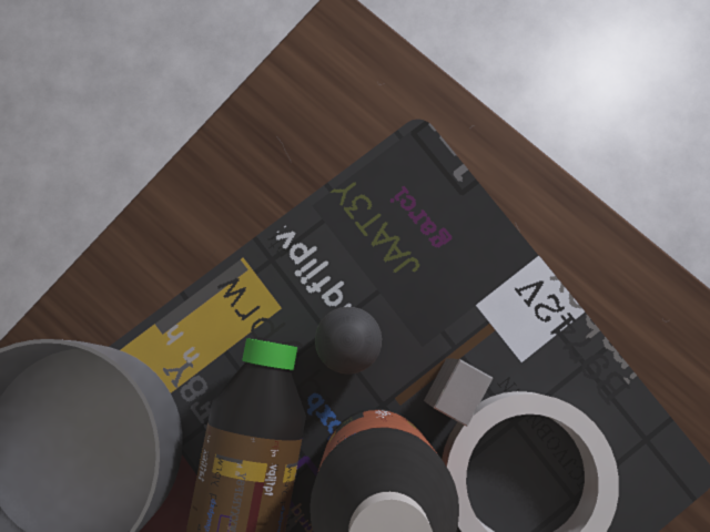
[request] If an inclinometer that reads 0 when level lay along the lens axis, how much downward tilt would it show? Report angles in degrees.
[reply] 83
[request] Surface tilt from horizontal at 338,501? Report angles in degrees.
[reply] 62
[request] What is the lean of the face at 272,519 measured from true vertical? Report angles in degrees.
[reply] 41
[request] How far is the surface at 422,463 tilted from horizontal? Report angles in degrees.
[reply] 62
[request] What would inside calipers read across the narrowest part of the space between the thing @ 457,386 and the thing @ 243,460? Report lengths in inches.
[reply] 2.8
